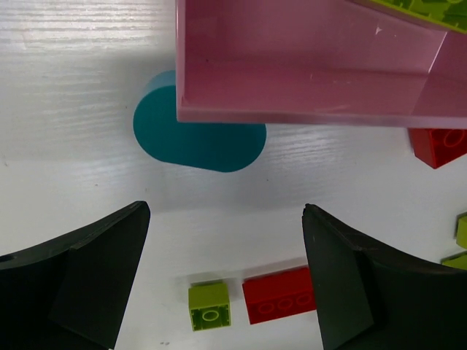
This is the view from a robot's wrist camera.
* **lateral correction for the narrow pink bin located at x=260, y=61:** right
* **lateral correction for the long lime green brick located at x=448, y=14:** right
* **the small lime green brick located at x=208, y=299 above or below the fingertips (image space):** below
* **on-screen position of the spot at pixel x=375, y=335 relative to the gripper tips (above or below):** below
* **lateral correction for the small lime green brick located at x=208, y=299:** left
